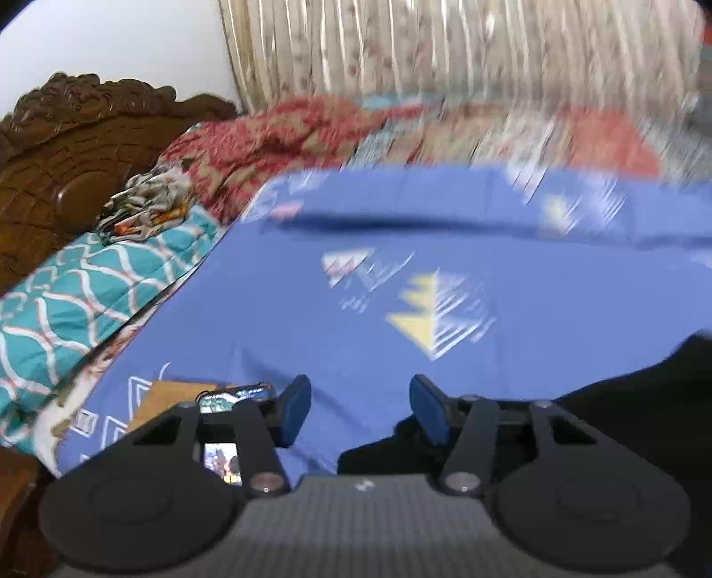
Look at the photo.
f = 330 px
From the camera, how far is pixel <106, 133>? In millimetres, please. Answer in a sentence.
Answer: The estimated depth of pixel <106, 133> from the camera is 623 mm.
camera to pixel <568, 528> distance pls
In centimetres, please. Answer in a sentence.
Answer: The z-distance from the camera to pixel <568, 528> is 4.0 cm.
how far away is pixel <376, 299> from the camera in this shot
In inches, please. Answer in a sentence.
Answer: The camera sees pixel <376, 299> at a depth of 14.7 in.
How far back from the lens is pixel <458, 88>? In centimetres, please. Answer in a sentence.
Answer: From where the picture was taken, pixel <458, 88> is about 101.7 cm away.
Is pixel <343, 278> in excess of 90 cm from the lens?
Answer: nope
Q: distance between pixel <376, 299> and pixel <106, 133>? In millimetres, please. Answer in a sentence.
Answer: Measured in 3D, the distance from pixel <376, 299> to pixel <106, 133> is 920 mm.
